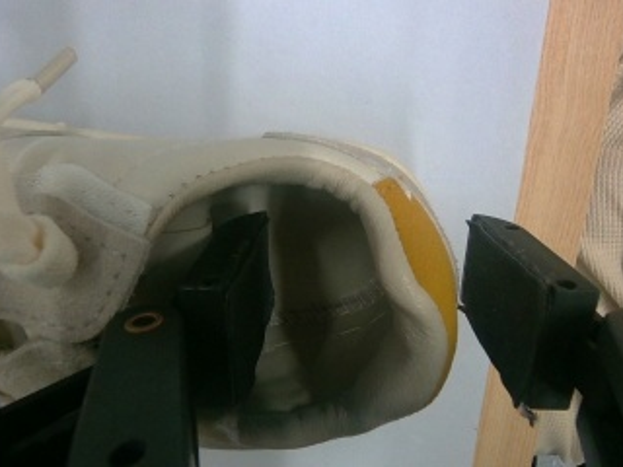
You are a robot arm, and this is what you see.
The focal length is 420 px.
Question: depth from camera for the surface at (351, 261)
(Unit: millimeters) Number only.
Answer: 110

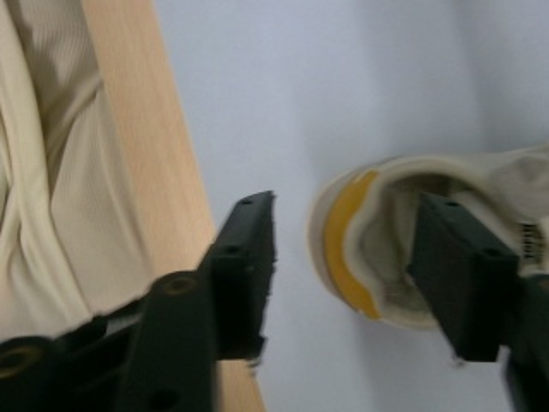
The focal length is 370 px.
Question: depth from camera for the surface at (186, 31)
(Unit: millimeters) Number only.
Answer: 178

